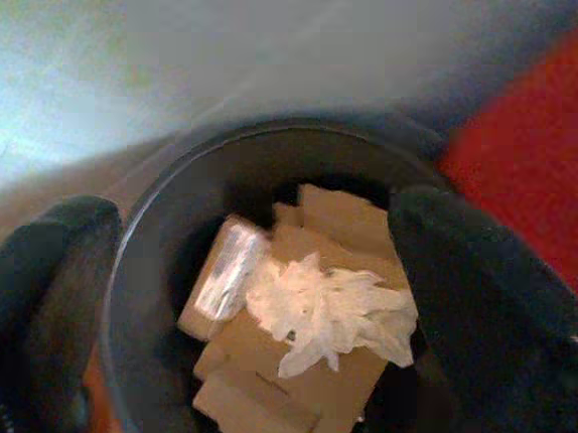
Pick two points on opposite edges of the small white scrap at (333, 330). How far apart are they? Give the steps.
Actual size: about 8.7 cm
Opposite edges: (329, 273), (337, 370)
Apparent size = sqrt((337 - 329)^2 + (370 - 273)^2) = 97 px
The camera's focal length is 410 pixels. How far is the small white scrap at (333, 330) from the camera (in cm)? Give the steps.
Distance = focal length * actual size / apparent size = 410 * 8.7 / 97 = 36.8 cm
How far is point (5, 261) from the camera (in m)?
0.064
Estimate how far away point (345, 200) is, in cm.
36.2
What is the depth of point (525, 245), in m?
0.068
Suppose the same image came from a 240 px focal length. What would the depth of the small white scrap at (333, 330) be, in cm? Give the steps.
Distance = focal length * actual size / apparent size = 240 * 8.7 / 97 = 21.5 cm
